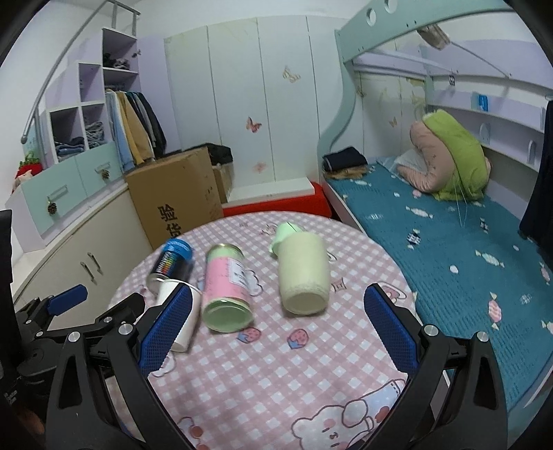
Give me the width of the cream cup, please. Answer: Around 6.8cm, I'd say.
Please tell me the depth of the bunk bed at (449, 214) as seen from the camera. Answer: I'd say 89.8cm.
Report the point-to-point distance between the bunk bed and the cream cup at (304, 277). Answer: Roughly 113.9cm.
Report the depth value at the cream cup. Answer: It's about 25.6cm away.
